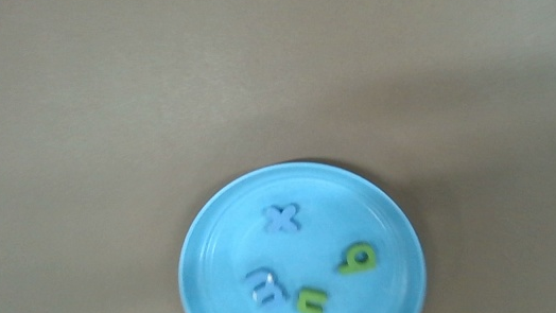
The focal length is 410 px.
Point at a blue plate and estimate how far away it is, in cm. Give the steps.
Pixel: (301, 270)
Opposite edges: (179, 276), (424, 276)
Apparent span = 424 − 179 = 245 px
Actual span ≈ 19.8 cm
Distance from the camera = focal length × actual span / apparent span = 410 × 19.8 / 245 = 33.1 cm
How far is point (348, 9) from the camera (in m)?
0.312
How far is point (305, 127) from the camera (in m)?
0.332
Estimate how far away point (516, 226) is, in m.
0.352
